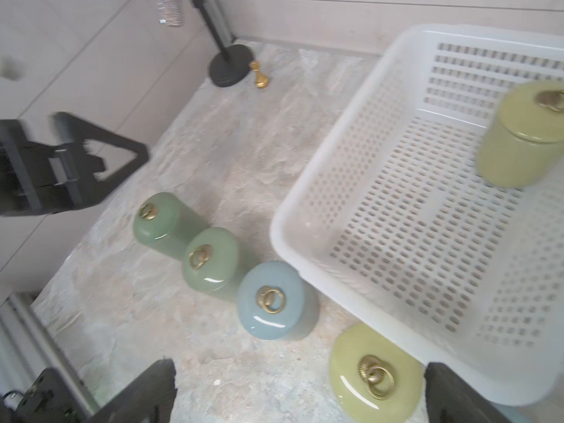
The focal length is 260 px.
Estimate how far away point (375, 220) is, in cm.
37.9
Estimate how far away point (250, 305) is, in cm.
28.7
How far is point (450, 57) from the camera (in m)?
0.353
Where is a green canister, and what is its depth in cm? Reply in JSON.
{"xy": [166, 223], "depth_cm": 37.4}
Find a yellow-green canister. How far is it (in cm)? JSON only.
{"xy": [545, 110], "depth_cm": 26.6}
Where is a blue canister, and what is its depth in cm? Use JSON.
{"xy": [277, 301], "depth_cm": 27.8}
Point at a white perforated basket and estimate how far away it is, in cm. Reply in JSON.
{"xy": [465, 265], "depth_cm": 32.4}
